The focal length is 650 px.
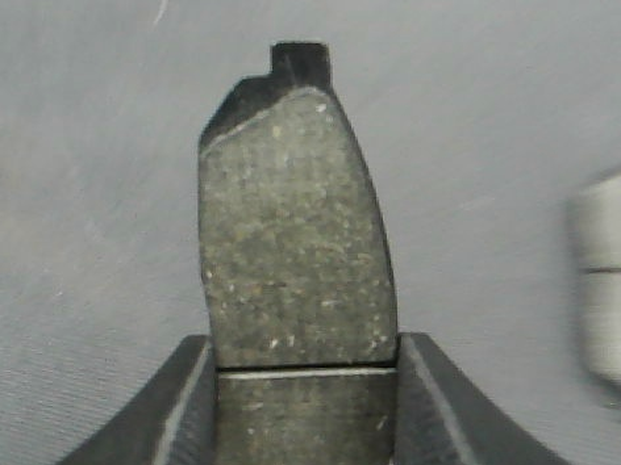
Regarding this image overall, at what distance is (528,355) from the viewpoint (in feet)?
0.96

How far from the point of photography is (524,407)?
286 millimetres

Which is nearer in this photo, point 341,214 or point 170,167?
point 341,214

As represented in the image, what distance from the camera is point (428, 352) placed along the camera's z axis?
11.3cm

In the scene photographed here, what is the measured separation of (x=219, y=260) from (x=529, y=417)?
21.4 centimetres

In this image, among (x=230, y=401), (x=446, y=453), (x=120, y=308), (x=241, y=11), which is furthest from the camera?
(x=241, y=11)

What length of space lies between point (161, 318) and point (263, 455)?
216 mm

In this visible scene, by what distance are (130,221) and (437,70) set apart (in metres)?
0.19

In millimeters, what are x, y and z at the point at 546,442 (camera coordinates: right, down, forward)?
(100, 89, 279)

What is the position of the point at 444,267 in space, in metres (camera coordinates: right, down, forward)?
(0.064, 0.017, 0.315)

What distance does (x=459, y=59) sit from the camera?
361 mm

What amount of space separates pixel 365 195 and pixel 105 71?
0.32 m

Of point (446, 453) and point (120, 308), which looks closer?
point (446, 453)

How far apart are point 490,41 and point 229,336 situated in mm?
300

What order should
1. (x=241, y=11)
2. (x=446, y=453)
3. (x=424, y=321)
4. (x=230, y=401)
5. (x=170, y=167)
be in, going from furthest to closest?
(x=241, y=11) > (x=170, y=167) > (x=424, y=321) > (x=230, y=401) > (x=446, y=453)

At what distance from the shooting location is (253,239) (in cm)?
11.6

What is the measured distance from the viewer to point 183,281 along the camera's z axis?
33.1cm

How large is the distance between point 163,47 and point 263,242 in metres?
0.31

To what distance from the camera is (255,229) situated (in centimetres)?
11.6

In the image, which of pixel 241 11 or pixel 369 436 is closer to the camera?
pixel 369 436

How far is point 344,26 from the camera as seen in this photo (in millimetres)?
381

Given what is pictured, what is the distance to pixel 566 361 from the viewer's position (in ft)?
0.95

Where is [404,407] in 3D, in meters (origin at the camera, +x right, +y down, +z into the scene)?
(0.016, 0.031, 0.114)
